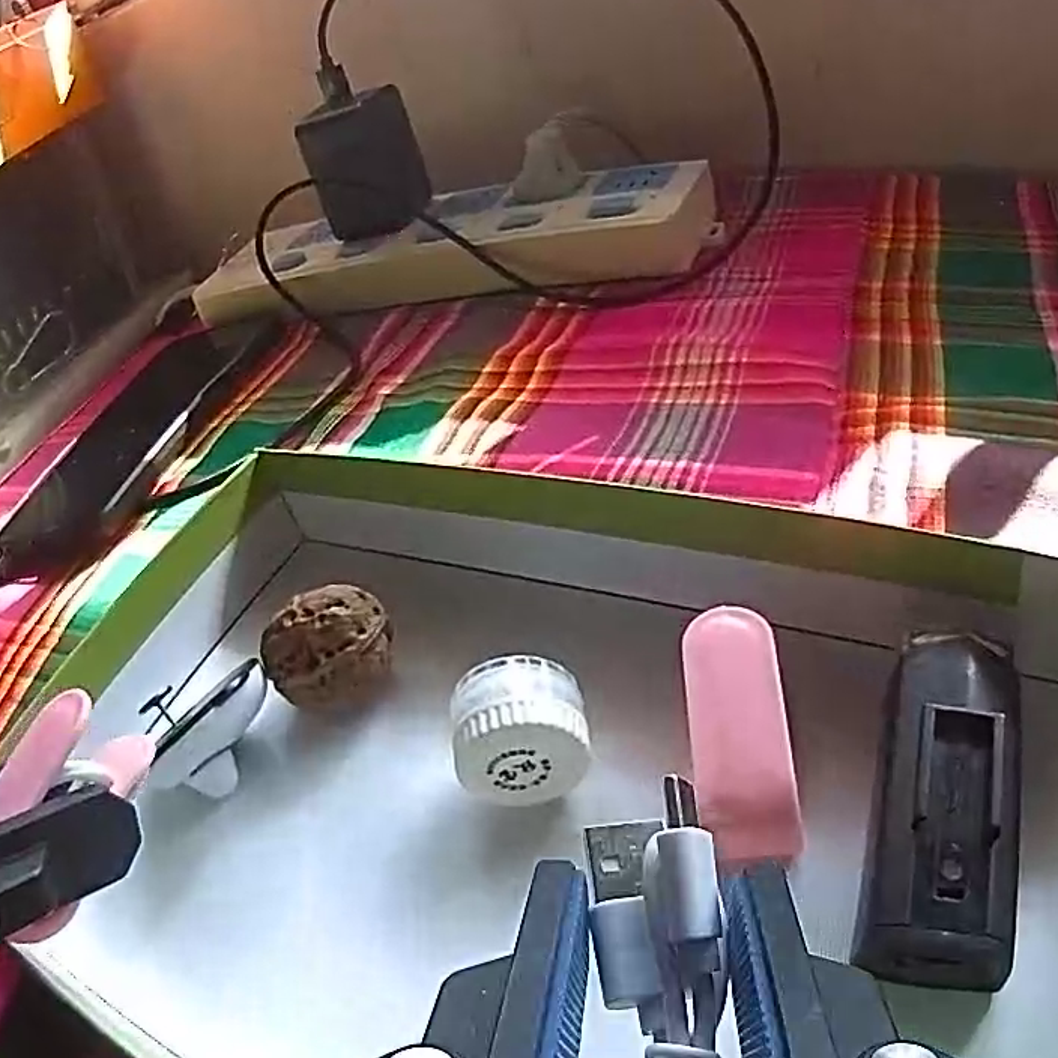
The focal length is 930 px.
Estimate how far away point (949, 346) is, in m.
0.281
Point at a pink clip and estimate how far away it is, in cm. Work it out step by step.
Location: (741, 732)
Opposite edges: (690, 744), (789, 730)
Size in pixels = √((789 − 690)² + (744 − 730)²) = 100 px
Real size ≈ 1.7 cm
Distance = focal length × real size / size in pixels = 930 × 1.7 / 100 = 15.8 cm
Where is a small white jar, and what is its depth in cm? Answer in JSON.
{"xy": [514, 729], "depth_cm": 17.0}
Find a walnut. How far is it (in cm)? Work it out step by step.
Location: (326, 643)
Opposite edges: (298, 596), (354, 690)
Size in pixels = √((354 − 298)² + (690 − 596)²) = 109 px
Real size ≈ 2.5 cm
Distance = focal length × real size / size in pixels = 930 × 2.5 / 109 = 21.3 cm
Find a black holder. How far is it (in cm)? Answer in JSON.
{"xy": [941, 839], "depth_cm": 14.3}
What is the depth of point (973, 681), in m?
0.160
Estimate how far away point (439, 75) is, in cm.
41.0
